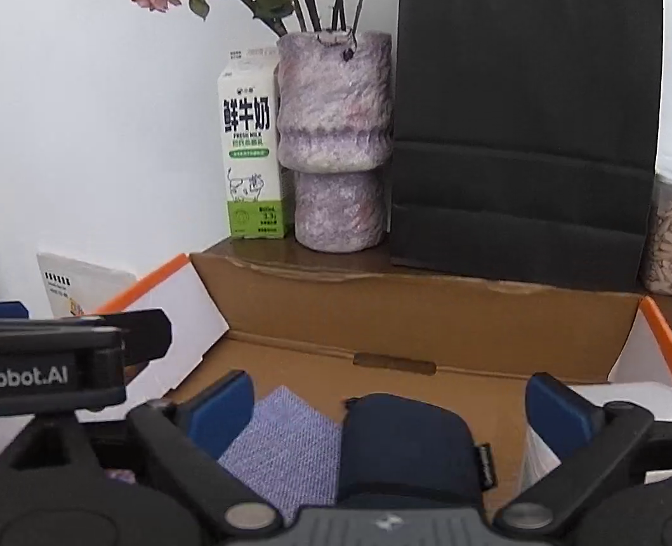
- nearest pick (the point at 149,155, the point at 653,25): The point at 653,25
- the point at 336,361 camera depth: 13.1 inches
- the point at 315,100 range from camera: 17.8 inches
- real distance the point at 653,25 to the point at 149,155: 29.4 inches
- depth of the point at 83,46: 28.9 inches
